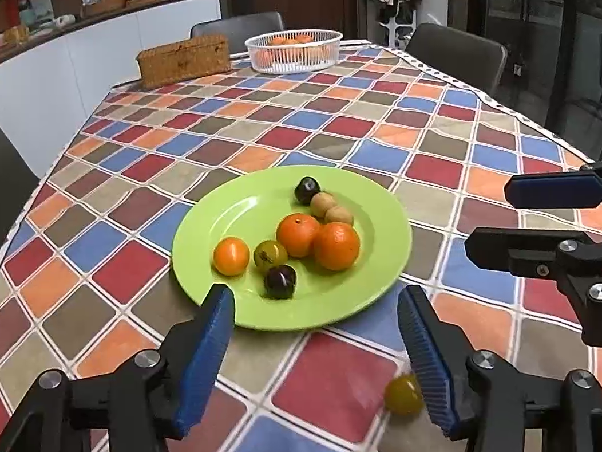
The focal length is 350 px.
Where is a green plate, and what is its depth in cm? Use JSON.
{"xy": [248, 207], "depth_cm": 37.1}
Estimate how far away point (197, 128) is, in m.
0.577
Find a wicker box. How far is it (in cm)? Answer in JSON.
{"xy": [197, 57], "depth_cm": 84.2}
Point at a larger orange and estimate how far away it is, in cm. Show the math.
Location: (337, 246)
Endpoints: (336, 221), (336, 270)
Size in the image = 270 - 221 = 49 px
Real size ≈ 3.9 cm
Depth = focal length * real size / size in the image = 350 * 3.9 / 49 = 27.9 cm
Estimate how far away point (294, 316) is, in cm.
24.5
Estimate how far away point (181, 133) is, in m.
0.567
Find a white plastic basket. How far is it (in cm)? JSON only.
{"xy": [318, 54], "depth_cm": 84.3}
